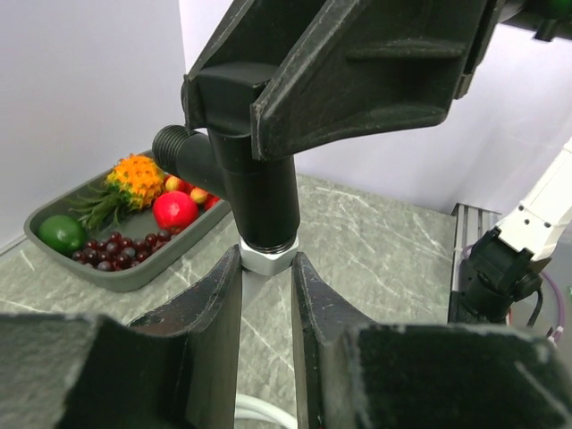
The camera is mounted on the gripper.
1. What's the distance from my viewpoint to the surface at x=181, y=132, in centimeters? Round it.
13 cm, roughly.
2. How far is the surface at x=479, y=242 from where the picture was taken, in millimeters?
Maybe 489 mm.
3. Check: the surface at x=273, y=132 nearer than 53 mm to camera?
no
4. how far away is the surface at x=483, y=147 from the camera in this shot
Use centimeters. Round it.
Depth: 70 cm.
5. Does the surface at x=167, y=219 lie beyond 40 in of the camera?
no
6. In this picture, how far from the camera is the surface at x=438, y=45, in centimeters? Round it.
11 cm.
